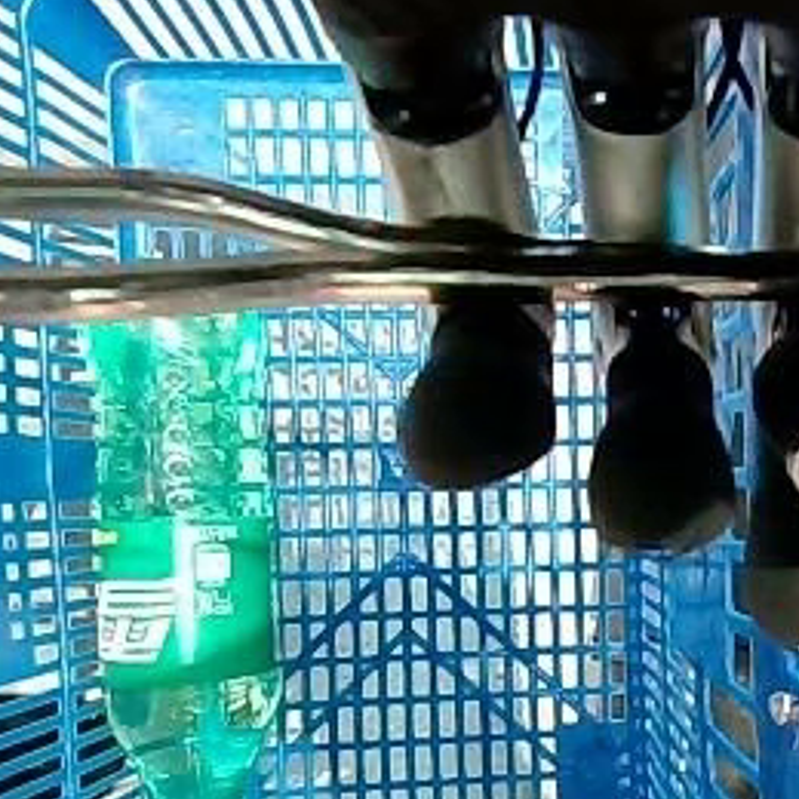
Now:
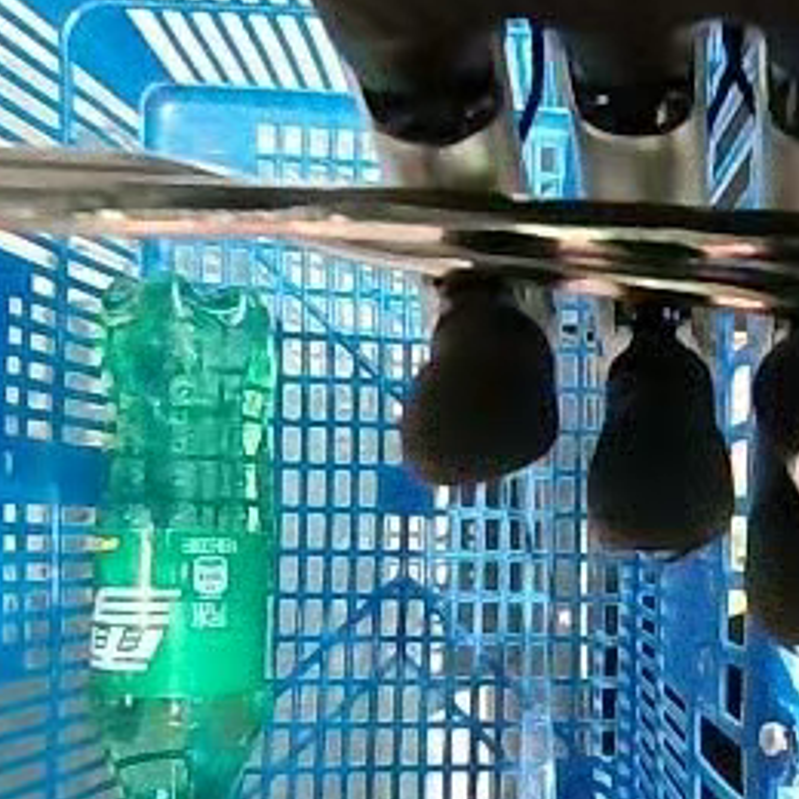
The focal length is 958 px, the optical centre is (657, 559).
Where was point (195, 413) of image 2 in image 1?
moved
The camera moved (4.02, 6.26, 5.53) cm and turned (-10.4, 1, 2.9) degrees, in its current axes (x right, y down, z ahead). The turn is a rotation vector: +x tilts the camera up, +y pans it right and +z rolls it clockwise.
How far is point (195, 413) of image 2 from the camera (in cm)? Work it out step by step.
Match in image 1: it moved, so can't triangulate
Estimated depth ≈ 30.9 cm
